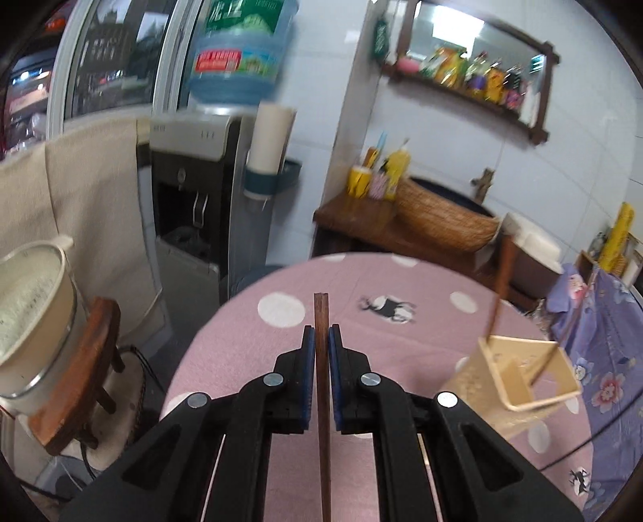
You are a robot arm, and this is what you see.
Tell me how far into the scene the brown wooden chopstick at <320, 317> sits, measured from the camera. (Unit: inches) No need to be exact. 5 inches or so.
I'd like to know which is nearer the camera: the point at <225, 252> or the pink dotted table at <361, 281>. The pink dotted table at <361, 281>, it seems.
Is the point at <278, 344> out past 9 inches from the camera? yep
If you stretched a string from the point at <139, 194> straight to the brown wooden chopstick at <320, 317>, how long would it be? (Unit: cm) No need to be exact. The distance is about 79 centimetres.
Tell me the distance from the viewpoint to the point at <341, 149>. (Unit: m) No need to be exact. It's about 0.74 metres away.
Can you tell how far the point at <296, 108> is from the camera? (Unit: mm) It's roughly 631 millimetres from the lens.
